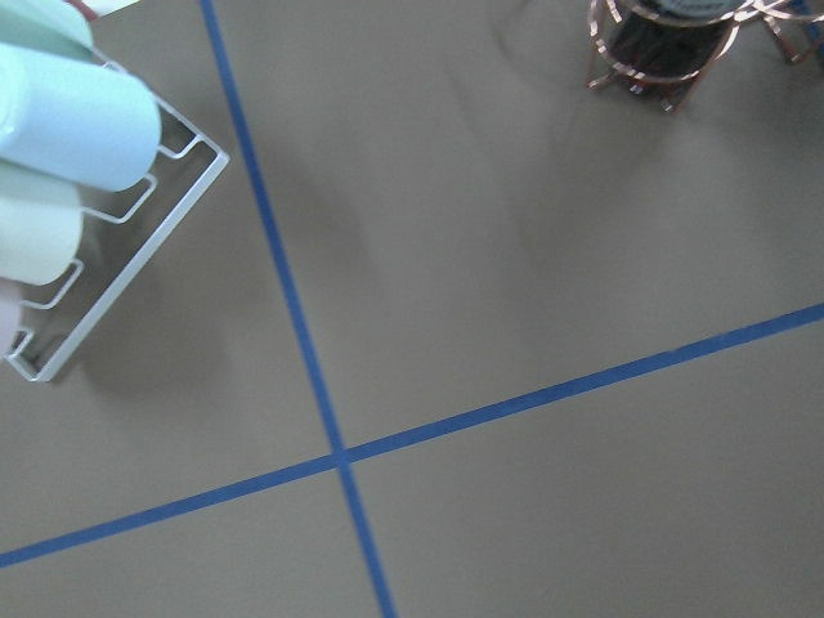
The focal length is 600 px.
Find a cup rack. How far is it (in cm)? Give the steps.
Location: (130, 222)
Edge pixels: (11, 364), (193, 126)
Size in the image = √((193 − 11)² + (364 − 126)²) = 300 px
Actual size ≈ 22.9 cm
Distance from the camera = focal length × actual size ÷ size in the image = 600 × 22.9 ÷ 300 = 45.8 cm
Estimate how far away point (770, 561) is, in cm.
36.5
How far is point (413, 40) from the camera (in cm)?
44.4
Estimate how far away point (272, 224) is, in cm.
44.4
